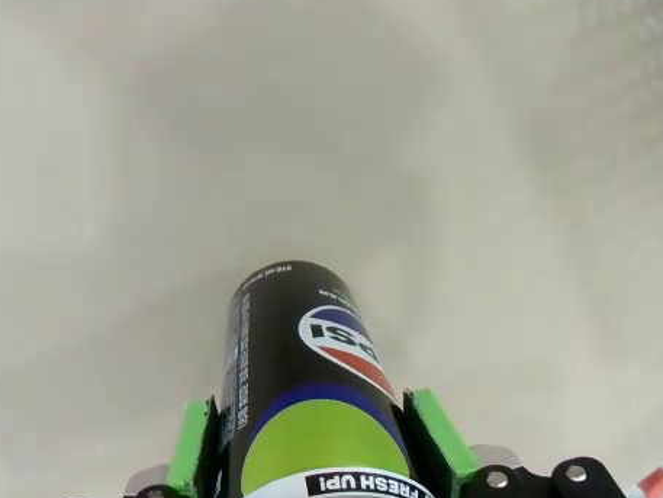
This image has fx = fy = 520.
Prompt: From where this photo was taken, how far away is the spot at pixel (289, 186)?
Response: 230 mm

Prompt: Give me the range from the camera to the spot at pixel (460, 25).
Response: 218 mm

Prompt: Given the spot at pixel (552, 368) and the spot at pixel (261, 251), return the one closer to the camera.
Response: the spot at pixel (261, 251)

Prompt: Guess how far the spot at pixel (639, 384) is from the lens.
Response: 319 mm

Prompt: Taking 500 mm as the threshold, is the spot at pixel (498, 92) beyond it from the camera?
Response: no

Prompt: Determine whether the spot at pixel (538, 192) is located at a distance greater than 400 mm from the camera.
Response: no

